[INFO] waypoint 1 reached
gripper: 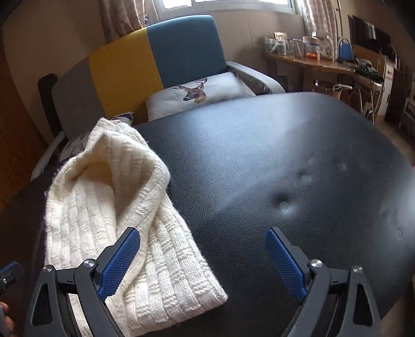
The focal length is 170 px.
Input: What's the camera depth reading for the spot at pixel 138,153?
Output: 190mm
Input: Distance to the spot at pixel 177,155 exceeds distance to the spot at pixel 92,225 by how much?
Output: 172mm
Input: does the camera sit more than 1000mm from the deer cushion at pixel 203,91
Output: No
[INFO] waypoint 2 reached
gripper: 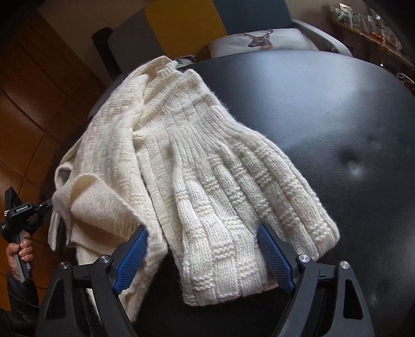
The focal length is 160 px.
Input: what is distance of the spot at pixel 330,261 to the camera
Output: 82mm
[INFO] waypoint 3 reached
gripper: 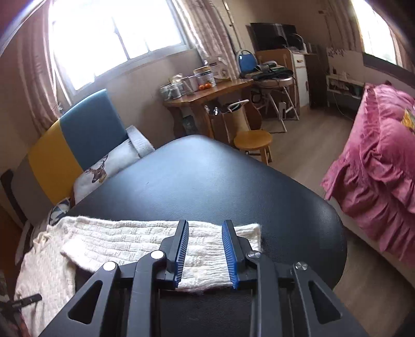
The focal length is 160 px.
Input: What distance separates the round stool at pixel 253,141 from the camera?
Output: 979mm
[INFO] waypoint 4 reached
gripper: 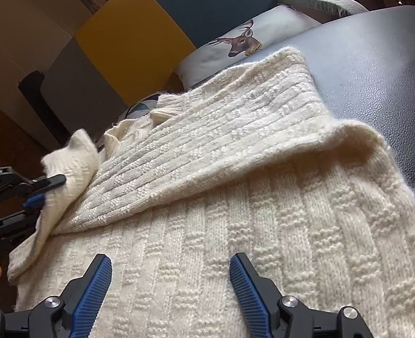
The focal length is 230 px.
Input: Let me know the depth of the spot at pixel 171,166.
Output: 204mm
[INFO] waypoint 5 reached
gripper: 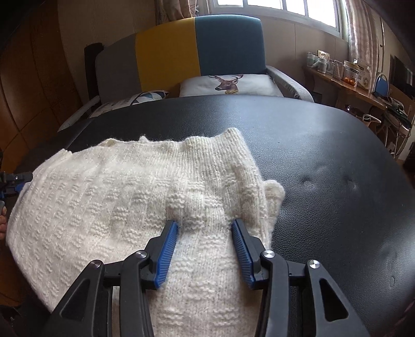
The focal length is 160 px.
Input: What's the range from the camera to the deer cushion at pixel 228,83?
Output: 638mm
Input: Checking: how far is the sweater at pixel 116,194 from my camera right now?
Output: 140mm
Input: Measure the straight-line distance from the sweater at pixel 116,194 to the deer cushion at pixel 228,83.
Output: 712mm
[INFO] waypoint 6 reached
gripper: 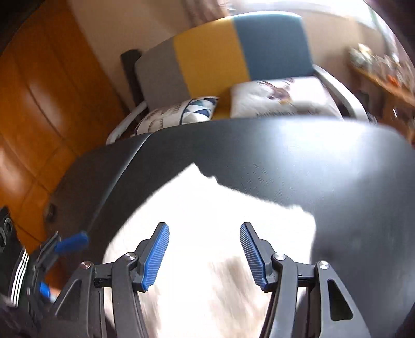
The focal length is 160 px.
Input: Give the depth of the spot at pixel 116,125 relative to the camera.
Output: 1358mm
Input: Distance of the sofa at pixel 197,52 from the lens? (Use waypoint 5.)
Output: 681mm
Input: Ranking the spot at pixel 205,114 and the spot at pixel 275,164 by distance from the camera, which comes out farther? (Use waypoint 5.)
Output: The spot at pixel 205,114
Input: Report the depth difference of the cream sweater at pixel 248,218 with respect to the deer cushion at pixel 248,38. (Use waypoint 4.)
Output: -456mm
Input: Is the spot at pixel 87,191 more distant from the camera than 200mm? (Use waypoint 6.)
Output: Yes
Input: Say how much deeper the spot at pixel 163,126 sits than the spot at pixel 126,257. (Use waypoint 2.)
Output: 113mm
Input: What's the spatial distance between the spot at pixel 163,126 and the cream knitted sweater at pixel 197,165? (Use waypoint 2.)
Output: 84mm
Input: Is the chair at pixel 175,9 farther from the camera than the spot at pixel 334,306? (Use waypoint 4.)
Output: Yes
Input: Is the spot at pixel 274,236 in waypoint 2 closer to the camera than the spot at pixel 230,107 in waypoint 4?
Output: Yes
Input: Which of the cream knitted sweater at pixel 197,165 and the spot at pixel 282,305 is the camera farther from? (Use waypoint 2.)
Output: The cream knitted sweater at pixel 197,165
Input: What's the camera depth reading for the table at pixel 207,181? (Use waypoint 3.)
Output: 310mm
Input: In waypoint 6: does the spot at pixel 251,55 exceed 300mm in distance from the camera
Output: Yes
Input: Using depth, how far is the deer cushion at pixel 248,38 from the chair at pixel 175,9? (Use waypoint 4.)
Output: 334mm
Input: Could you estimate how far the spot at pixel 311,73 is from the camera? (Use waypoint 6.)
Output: 561mm
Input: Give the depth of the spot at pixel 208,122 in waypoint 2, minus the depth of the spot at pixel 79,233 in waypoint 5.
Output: 52mm
